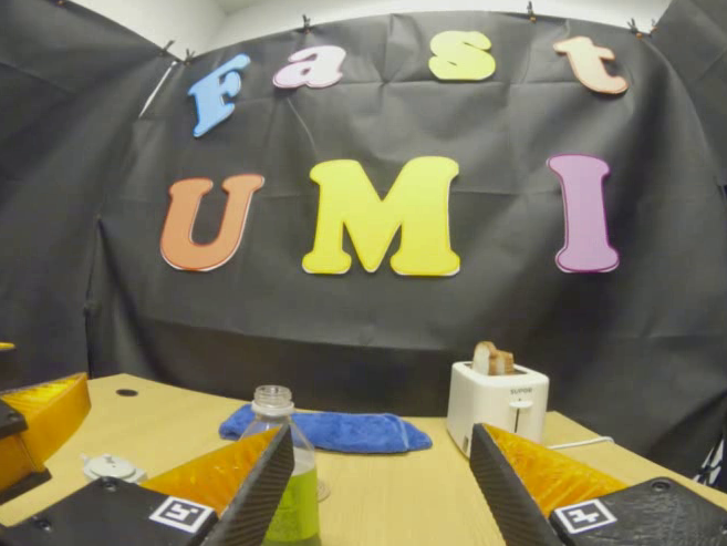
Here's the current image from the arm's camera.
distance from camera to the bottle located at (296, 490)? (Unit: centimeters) Approximately 20.4 centimeters
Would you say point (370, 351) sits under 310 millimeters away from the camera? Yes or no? No
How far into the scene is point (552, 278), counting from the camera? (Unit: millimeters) Approximately 656 millimeters
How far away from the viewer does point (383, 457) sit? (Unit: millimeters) Approximately 513 millimeters
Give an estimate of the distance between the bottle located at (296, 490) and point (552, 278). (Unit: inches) Approximately 25.6 inches
